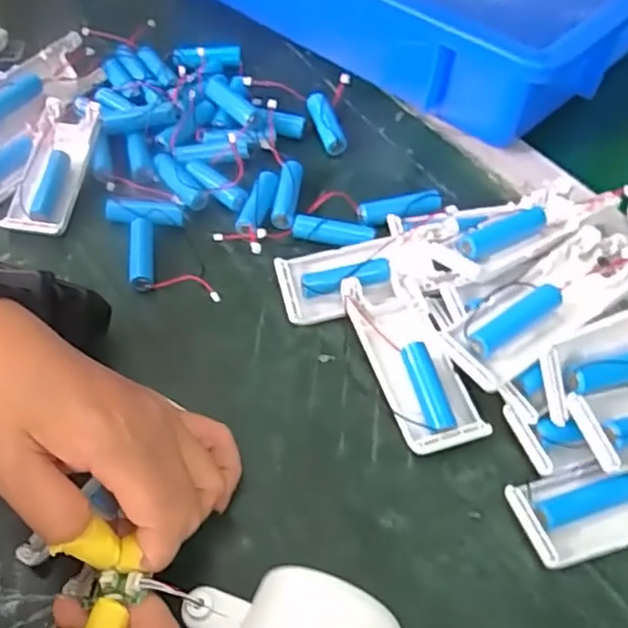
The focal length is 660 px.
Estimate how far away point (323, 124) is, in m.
0.448
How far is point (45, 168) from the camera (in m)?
0.427
